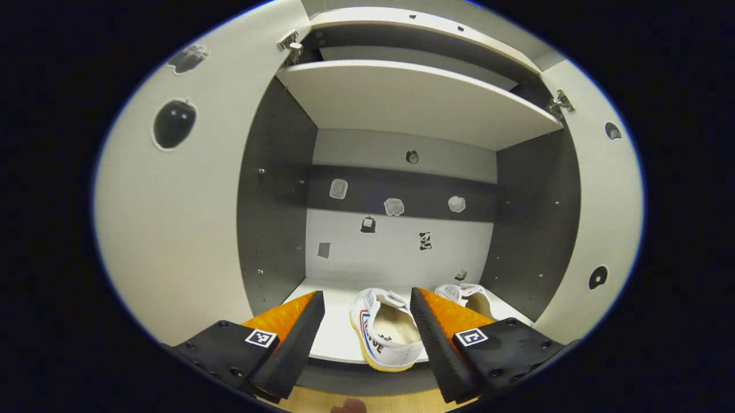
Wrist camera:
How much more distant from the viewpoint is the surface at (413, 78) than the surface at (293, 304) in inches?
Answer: Relative to the surface at (293, 304), the surface at (413, 78) is further back by 3.2 inches.
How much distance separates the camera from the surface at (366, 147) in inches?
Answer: The range from the camera to the surface at (366, 147) is 15.8 inches.
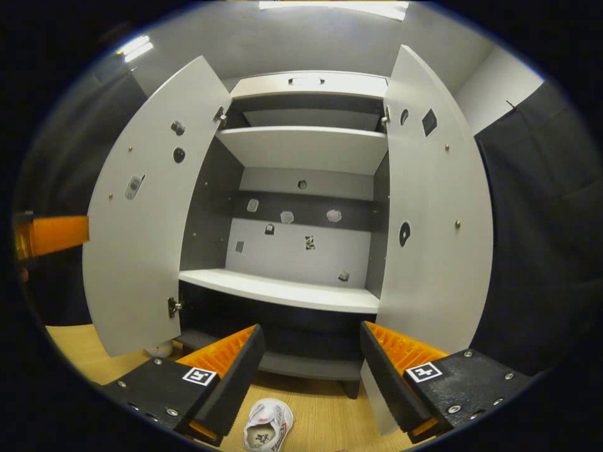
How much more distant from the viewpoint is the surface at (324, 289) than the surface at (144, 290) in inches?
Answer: Relative to the surface at (144, 290), the surface at (324, 289) is further back by 10.4 inches.
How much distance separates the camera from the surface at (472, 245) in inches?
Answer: The range from the camera to the surface at (472, 245) is 4.7 inches.
